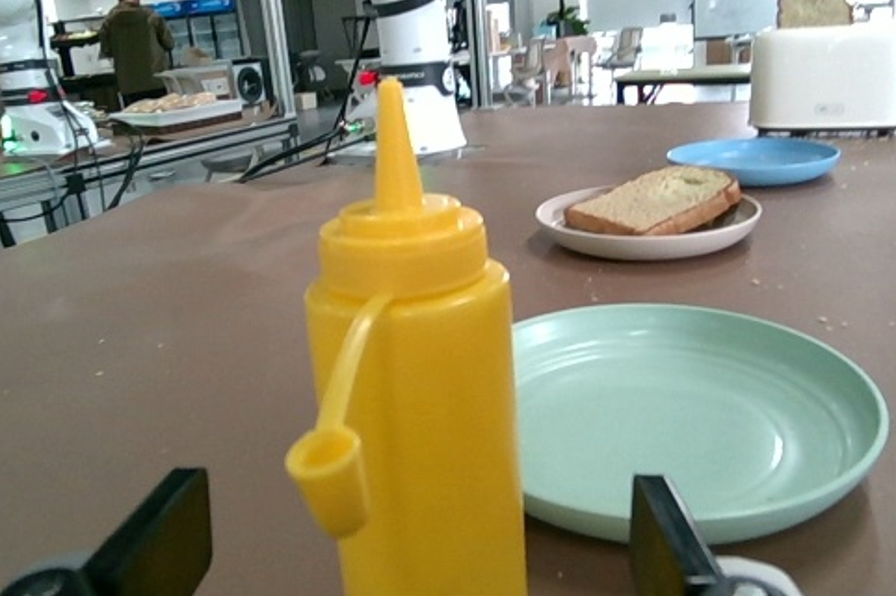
<question>For the TCP to reach the yellow squeeze bottle @ column 406, row 470, what translation is needed in the TCP frame in centimetres?</question>
<answer>left 0.4 / up 0.9 / back 1.0</answer>
<question>Lateral shift needed to align the end effector with the mint-green plate @ column 764, row 424 in centimetres?</question>
<answer>right 14.7</answer>
